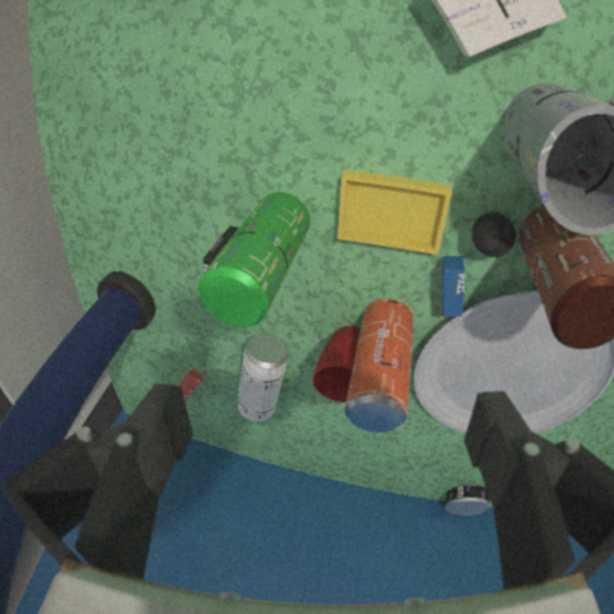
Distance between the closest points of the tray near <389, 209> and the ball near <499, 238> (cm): 2.4
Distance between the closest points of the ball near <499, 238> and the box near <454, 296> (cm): 2.1
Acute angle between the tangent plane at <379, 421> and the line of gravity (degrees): 90
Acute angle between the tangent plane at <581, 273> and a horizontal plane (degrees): 90
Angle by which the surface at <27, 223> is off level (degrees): 90
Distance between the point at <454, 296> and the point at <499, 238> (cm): 7.8
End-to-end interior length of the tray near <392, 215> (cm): 8.4
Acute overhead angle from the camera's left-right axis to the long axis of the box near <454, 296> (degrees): 78
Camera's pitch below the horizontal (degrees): 48
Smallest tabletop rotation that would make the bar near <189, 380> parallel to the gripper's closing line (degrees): 53
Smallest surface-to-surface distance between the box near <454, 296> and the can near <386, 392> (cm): 3.4
